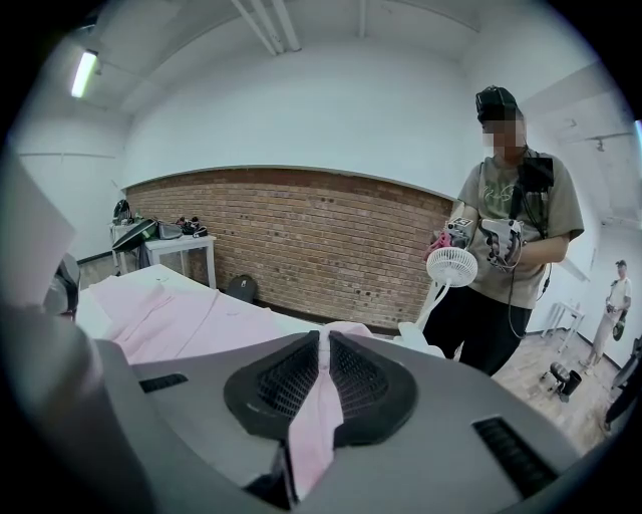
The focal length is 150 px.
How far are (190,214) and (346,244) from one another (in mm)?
1859

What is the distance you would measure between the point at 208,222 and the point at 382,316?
211.8 centimetres

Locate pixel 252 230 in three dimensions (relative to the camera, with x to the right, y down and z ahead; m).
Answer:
(-0.702, -0.277, 1.371)

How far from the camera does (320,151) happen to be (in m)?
1.015

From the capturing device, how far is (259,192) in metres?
1.272

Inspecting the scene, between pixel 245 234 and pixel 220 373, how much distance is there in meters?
1.565

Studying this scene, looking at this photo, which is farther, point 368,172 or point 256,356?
point 368,172

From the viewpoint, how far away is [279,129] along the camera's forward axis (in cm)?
99.5

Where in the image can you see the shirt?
(314,422)

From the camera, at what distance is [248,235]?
4.556 feet

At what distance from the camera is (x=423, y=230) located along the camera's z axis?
1.164 metres

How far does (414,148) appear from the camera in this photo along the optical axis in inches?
35.62

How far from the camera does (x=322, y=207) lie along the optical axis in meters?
1.238

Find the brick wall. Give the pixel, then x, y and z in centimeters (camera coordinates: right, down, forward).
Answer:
(300, 236), at (-21.6, -20.1, 132.4)

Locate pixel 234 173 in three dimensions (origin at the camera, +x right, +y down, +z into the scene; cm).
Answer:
(-89.8, -85.2, 125.4)

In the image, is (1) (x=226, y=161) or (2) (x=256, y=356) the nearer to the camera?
(2) (x=256, y=356)

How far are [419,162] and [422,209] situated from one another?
0.388m

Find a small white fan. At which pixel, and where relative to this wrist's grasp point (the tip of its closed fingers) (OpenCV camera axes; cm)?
[451,266], offset (34.9, -3.3, 23.1)

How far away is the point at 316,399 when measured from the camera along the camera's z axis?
8.11 inches

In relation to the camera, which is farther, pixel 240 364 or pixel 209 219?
pixel 209 219
